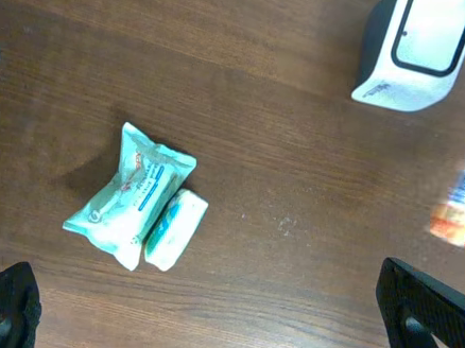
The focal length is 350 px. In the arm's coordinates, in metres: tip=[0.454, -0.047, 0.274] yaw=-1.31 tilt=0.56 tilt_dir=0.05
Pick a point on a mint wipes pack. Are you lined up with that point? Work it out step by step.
Mint wipes pack: pixel (116, 220)
Spot straight below the gripper: (176, 215)
Gap right in the picture ≈ -0.056 m
Gap up in the picture ≈ -0.004 m
Picture right, in the arm's axes = (cos(yaw), sin(yaw)) = (cos(-1.31), sin(-1.31)) = (0.258, -0.966)
Picture up, in the arm's axes = (-sin(yaw), cos(yaw)) = (0.966, 0.258)
Move = gap right * picture right + gap up * picture up = -0.056 * (0.258, -0.966) + (-0.004) * (0.966, 0.258) = (-0.018, 0.053) m
New position = tip + move = (0.454, -0.047) + (-0.018, 0.053) = (0.436, 0.006) m
Distance to move = sqrt((-0.018)^2 + 0.053^2) = 0.056 m
Lined up (within 0.02 m)? 0.056 >= 0.02, so no
